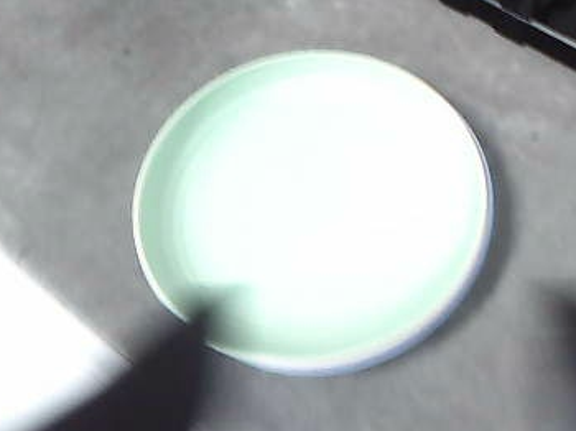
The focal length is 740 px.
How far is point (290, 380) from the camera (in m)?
0.413
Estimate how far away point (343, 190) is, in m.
0.460
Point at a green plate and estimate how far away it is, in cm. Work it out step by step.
Location: (313, 194)
Opposite edges: (186, 102), (443, 318)
Size in pixels = √((443 - 186)² + (318 - 102)²) = 336 px
Physical size ≈ 20.5 cm
Depth = focal length · physical size / size in pixels = 740 · 20.5 / 336 = 45.1 cm
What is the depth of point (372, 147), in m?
0.472
